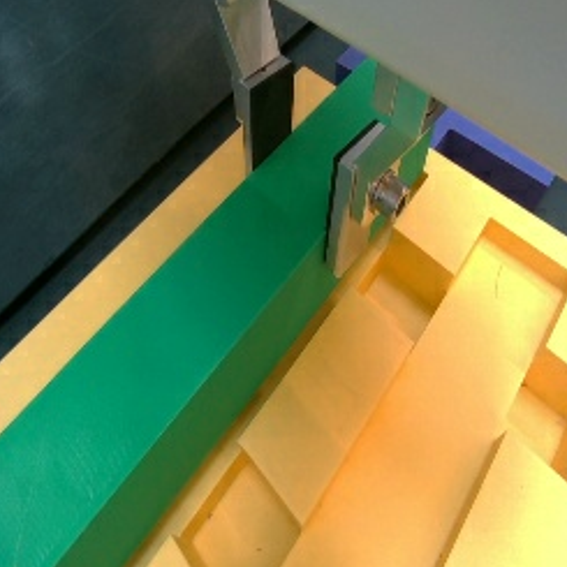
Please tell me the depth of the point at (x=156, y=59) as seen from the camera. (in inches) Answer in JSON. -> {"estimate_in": 10.5}
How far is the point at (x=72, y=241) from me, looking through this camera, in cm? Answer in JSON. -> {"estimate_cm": 24.8}
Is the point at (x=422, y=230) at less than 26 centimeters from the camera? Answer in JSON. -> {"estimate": true}
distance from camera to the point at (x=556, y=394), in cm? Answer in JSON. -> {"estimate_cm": 15.2}
